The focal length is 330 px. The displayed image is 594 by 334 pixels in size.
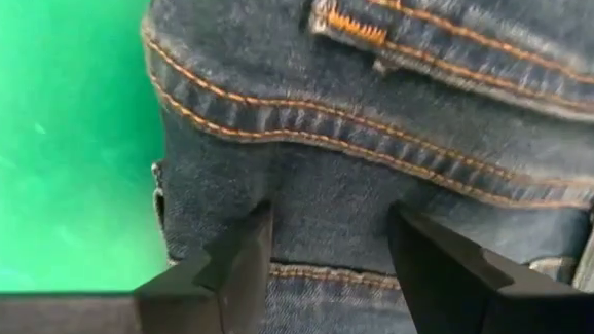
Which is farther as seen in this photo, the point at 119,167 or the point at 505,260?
the point at 119,167

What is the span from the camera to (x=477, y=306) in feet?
0.206

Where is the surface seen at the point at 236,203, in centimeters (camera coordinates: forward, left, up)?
(10.1, 1.8, -1.1)

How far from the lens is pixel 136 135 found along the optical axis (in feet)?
0.320

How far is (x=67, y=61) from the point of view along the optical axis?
0.085 meters

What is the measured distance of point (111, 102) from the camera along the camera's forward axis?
0.302 ft

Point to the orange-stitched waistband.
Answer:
(328, 140)

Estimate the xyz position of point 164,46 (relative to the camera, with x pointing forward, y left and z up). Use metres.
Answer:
(0.084, 0.033, 0.030)

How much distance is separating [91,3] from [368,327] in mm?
130

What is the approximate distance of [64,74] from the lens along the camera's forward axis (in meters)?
0.086

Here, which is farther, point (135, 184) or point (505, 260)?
point (135, 184)

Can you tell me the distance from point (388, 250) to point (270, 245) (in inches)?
1.69

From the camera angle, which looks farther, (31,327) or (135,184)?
(135,184)

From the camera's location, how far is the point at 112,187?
10.0cm

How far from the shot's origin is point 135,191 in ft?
0.339

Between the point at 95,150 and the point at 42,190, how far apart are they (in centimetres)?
1.9

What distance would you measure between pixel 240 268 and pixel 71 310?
3.8 centimetres

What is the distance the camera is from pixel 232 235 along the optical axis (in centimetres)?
8.1
